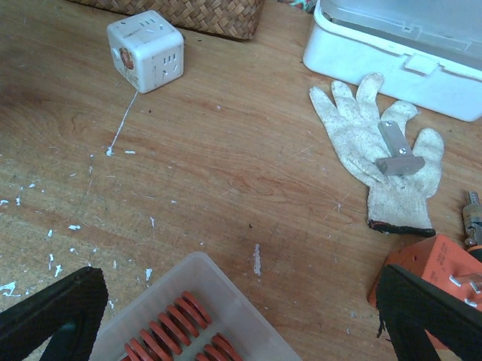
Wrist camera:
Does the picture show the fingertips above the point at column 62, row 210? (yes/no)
no
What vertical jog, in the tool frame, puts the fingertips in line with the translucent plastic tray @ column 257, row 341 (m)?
down: 0.106 meters
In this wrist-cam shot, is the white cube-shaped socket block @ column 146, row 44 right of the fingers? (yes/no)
no
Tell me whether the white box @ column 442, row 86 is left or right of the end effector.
right
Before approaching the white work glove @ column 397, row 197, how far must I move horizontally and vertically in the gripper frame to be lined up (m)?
right: 0.160 meters; down: 0.080 meters
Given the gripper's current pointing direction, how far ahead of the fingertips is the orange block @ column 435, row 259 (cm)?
9.6 centimeters
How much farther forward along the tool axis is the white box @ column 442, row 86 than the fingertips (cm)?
30.2 centimeters
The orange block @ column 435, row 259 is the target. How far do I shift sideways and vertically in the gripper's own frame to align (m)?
right: 0.143 meters; down: 0.076 meters
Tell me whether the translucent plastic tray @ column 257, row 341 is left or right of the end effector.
right
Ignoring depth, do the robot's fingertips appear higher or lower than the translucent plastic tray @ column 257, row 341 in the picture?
higher
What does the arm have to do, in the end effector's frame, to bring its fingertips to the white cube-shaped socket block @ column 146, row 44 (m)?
left: 0.097 meters; up: 0.062 meters; forward: 0.245 meters
